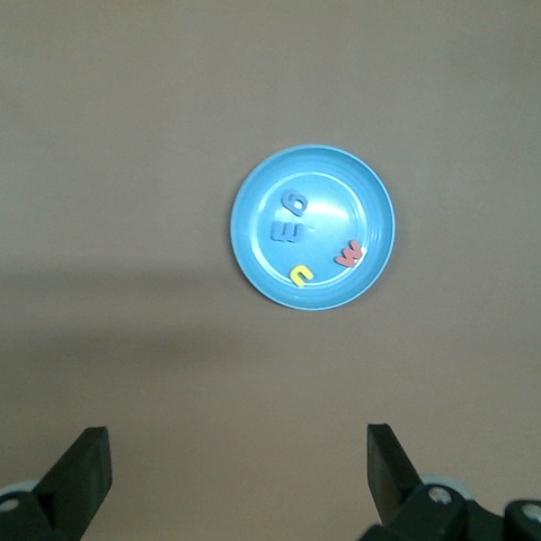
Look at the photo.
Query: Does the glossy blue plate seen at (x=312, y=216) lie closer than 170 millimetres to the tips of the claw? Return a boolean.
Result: False
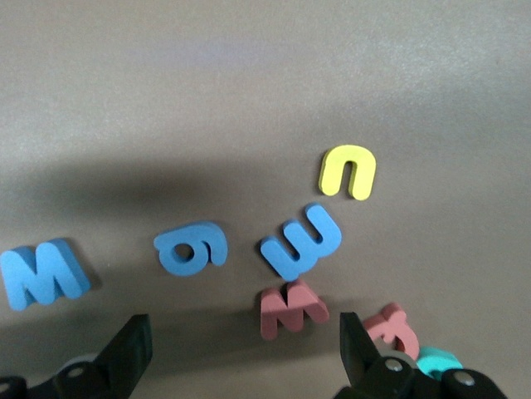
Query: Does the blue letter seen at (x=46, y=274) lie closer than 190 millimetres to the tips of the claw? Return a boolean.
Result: True
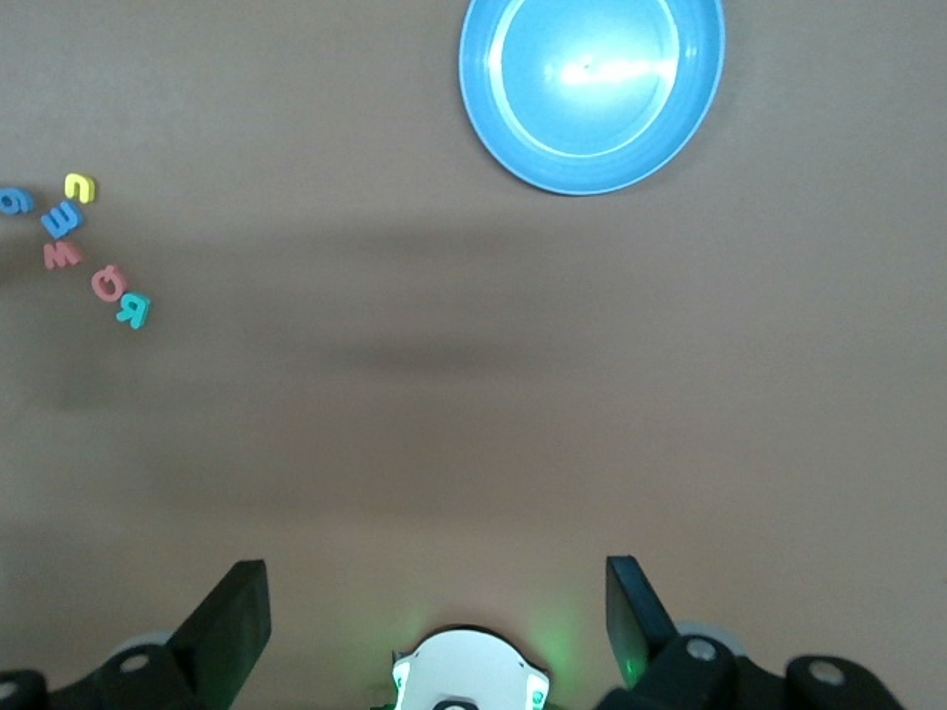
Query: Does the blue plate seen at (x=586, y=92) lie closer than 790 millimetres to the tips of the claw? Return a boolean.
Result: True
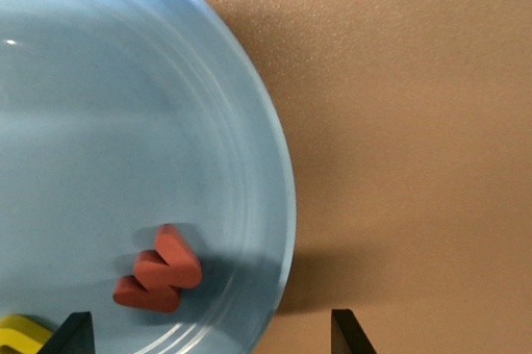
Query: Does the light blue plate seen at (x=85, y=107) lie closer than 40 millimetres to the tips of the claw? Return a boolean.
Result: False
